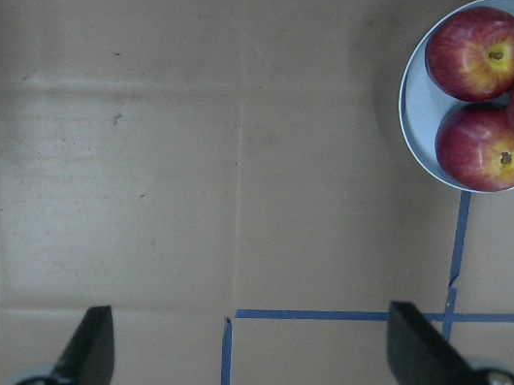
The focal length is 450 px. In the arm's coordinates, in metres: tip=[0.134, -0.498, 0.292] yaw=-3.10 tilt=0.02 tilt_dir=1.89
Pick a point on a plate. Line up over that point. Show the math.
Plate: pixel (417, 113)
Spot straight below the gripper: (226, 174)
Gap right in the picture ≈ 0.186 m
Gap up in the picture ≈ 0.057 m
Picture right, in the arm's axes = (cos(yaw), sin(yaw)) = (cos(-3.10), sin(-3.10)) = (-0.999, -0.042)
Picture up, in the arm's axes = (-sin(yaw), cos(yaw)) = (0.042, -0.999)
Move = gap right × picture right + gap up × picture up = 0.186 × (-0.999, -0.042) + 0.057 × (0.042, -0.999) = (-0.183, -0.065) m
New position = tip + move = (0.134, -0.498) + (-0.183, -0.065) = (-0.049, -0.563) m
Length of the move = √((-0.183)² + (-0.065)²) = 0.194 m
Lined up before the move (within 0.02 m)? 0.194 ≥ 0.02, so no
